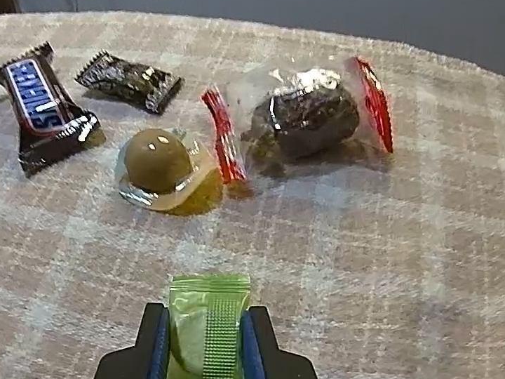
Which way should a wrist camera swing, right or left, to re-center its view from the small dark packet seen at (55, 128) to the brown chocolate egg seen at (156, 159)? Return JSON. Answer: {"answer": "right"}
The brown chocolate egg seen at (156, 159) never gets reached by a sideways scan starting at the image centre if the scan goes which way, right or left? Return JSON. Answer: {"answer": "right"}
